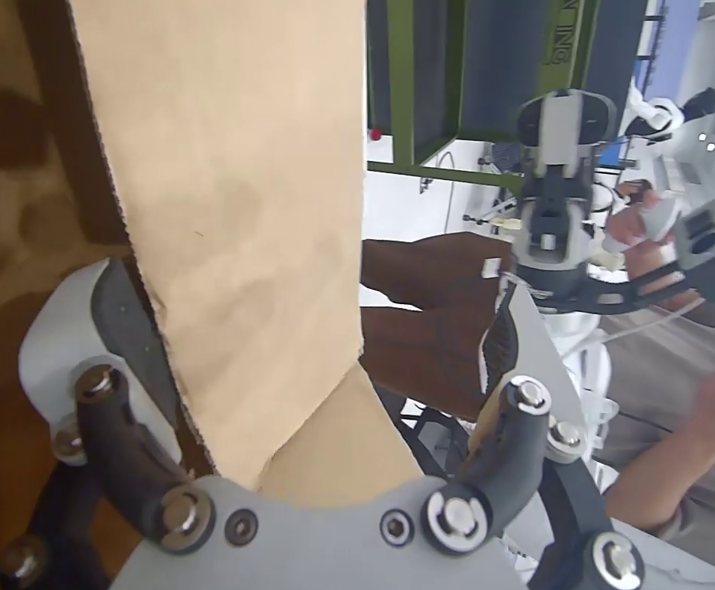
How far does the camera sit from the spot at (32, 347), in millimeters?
77 millimeters

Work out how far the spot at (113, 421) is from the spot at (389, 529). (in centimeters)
6 centimeters

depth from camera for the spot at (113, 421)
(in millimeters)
70 millimeters

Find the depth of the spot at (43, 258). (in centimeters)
19 centimeters

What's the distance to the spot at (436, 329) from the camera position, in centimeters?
74 centimeters

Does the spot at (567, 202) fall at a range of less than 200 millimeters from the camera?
No

